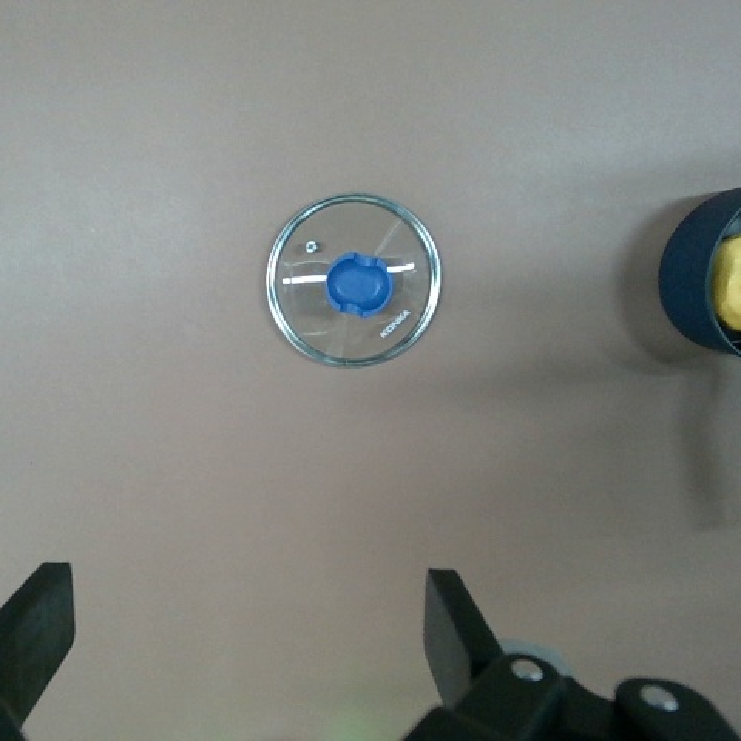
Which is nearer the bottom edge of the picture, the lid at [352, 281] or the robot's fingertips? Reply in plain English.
The robot's fingertips are closer to the bottom edge than the lid at [352, 281].
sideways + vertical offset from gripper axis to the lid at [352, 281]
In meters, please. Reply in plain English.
The alignment correction needed for the lid at [352, 281] in gripper coordinates is 0.070 metres right and 0.116 metres up.
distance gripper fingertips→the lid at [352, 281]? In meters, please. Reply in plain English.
The lid at [352, 281] is located 0.426 metres from the end effector's fingertips.
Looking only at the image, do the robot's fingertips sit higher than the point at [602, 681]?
Yes.
